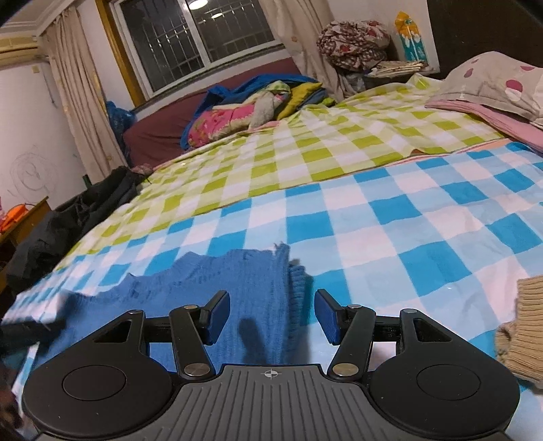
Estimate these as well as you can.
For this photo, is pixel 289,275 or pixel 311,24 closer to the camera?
Pixel 289,275.
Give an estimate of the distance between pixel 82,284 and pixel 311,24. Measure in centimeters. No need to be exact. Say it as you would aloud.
Two hundred five centimetres.
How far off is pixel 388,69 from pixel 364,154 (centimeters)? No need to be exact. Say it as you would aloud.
One hundred six centimetres.
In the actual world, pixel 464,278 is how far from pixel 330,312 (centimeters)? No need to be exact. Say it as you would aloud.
Fifteen centimetres.
